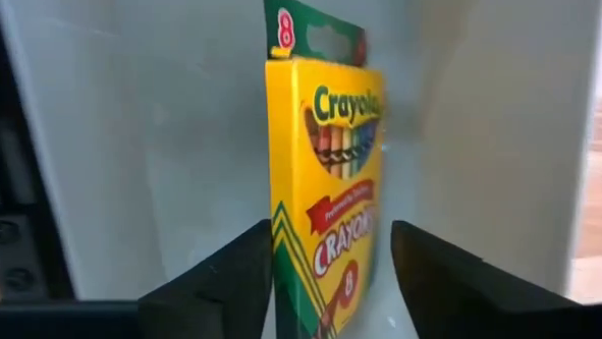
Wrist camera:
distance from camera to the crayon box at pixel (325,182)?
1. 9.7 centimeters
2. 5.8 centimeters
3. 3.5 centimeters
1.
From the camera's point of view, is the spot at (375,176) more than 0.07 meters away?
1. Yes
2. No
1.
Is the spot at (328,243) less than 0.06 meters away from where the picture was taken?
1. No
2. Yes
1.
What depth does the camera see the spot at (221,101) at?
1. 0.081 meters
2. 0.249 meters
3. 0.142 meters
3.
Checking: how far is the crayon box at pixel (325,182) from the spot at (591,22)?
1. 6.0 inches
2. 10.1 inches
1.
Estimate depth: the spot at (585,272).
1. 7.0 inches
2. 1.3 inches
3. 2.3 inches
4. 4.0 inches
1.
